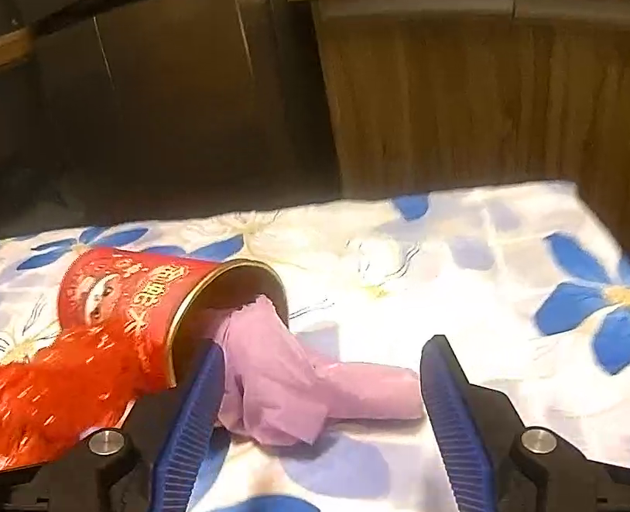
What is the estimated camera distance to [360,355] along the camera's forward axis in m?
0.213

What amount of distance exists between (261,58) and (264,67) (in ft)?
0.052

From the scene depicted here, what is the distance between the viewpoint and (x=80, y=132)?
1.002m

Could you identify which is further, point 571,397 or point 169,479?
point 571,397

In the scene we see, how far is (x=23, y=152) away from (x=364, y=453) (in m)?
1.243

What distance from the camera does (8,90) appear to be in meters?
0.981

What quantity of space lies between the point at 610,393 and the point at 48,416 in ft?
0.696

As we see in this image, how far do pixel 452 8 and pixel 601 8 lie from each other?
0.206 m

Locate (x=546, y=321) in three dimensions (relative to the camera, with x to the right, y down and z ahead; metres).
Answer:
(0.112, 0.033, 0.212)

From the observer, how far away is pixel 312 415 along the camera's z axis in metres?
0.157

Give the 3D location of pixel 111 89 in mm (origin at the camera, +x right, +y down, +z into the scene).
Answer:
(-400, -323, 838)

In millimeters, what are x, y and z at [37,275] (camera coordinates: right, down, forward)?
(-196, 15, 297)

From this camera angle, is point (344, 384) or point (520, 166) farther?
point (520, 166)

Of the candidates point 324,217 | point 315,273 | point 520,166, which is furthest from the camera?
point 520,166

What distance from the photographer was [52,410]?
12.9 cm

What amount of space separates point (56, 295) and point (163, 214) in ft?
2.412

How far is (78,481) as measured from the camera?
0.216 ft

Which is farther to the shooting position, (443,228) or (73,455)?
(443,228)

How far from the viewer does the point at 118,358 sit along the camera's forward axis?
139mm

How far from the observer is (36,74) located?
103.1 centimetres

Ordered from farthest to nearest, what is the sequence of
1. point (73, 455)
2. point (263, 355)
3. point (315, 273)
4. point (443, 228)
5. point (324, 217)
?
point (324, 217), point (443, 228), point (315, 273), point (263, 355), point (73, 455)

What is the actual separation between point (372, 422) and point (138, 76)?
79.1 cm

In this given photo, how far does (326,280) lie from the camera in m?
0.265
